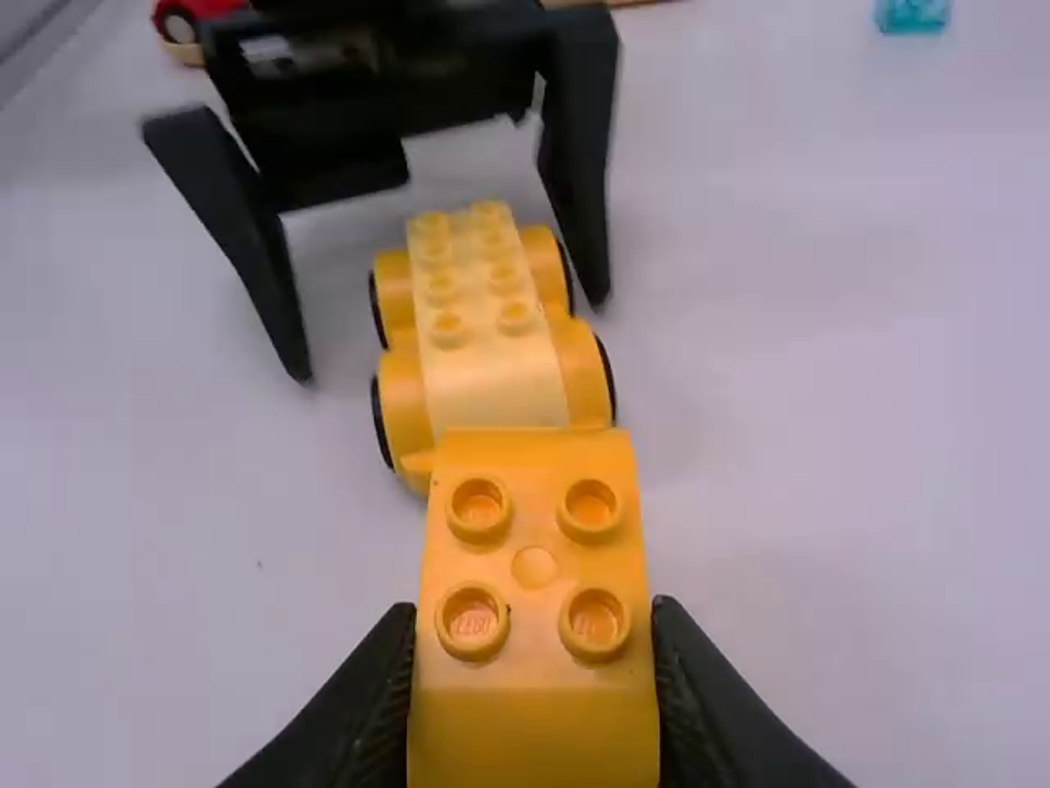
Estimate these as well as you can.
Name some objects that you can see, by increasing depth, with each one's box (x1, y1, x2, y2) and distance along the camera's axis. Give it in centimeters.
yellow toy car base: [409, 430, 660, 788], 8.3 cm
yellow toy car base: [372, 202, 615, 492], 15.8 cm

